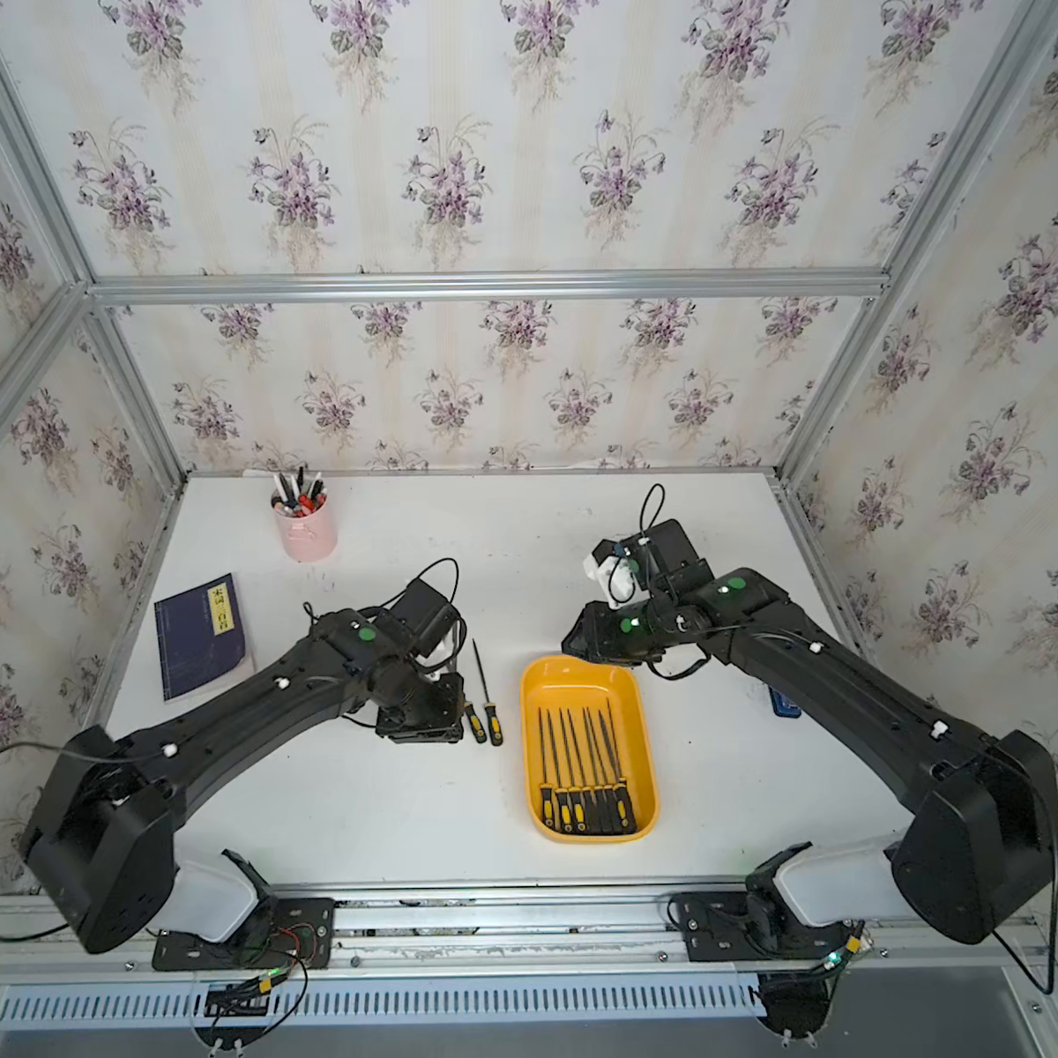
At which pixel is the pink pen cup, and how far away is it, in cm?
(311, 537), 103.8 cm
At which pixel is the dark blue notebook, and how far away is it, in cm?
(199, 627), 100.2 cm
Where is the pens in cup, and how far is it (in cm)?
(295, 497), 106.3 cm
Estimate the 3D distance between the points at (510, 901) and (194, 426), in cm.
93.7
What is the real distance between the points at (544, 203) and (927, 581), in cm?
77.4
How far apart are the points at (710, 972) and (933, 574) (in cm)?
62.2
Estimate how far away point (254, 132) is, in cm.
82.9
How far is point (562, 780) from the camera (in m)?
0.860
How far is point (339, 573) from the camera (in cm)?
109.2
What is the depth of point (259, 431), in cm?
119.3
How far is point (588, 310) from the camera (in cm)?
103.6
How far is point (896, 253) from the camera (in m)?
0.937
